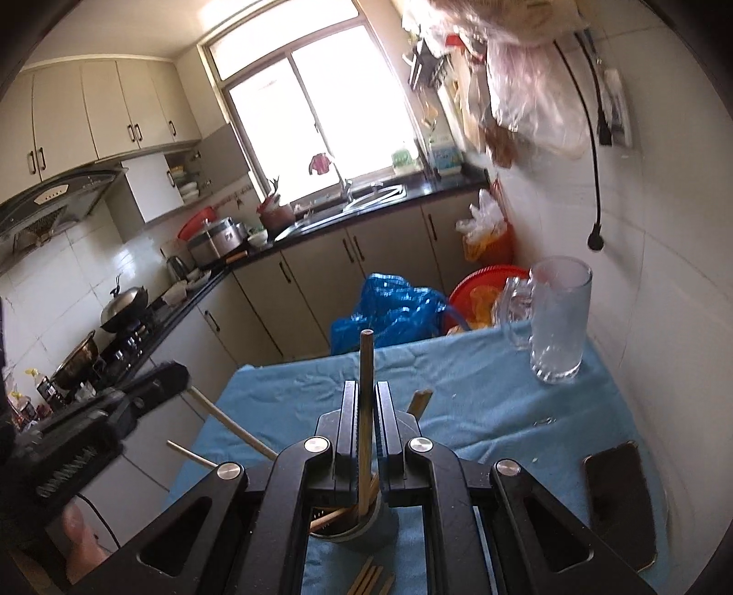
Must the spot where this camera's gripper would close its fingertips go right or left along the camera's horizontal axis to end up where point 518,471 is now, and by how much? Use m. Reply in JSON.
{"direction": "right", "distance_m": 0.044}

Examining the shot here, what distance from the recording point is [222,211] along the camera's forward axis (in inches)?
71.81

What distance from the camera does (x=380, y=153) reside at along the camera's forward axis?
5.239 ft

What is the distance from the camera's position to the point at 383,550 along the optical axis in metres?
0.218

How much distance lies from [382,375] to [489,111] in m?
0.693

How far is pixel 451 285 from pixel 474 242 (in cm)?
40.5

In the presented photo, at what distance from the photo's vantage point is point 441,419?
34.2 centimetres

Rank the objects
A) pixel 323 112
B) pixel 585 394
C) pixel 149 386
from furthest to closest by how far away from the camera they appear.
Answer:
1. pixel 323 112
2. pixel 585 394
3. pixel 149 386

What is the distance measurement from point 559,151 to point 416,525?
571 mm

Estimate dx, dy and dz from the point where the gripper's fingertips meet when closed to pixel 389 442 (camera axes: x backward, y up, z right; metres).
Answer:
(0.049, -0.003, 0.008)

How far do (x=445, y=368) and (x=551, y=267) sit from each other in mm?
216

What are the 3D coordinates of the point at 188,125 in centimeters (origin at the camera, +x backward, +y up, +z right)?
(-136.7, 135.1, -121.9)

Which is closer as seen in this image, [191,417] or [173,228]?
[191,417]

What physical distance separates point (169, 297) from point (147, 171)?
2.635 ft

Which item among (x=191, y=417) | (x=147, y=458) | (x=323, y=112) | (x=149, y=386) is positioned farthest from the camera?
(x=323, y=112)

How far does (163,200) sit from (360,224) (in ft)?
3.980

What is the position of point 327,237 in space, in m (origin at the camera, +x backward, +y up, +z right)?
(-1.324, 0.380, -0.162)

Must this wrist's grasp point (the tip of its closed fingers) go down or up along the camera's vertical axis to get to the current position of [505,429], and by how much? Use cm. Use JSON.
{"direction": "down", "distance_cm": 10.1}

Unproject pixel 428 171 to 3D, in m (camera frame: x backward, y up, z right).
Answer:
(-1.458, 0.847, 0.394)

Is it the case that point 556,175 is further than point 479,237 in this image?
No

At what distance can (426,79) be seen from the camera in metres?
1.075

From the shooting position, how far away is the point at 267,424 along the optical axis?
0.436 meters

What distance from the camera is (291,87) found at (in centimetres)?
138.7

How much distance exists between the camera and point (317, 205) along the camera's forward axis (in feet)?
5.798

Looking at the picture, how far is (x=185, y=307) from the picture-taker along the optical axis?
1.135 m

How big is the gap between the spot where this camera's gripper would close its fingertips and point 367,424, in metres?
0.018

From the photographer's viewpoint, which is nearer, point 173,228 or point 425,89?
point 425,89
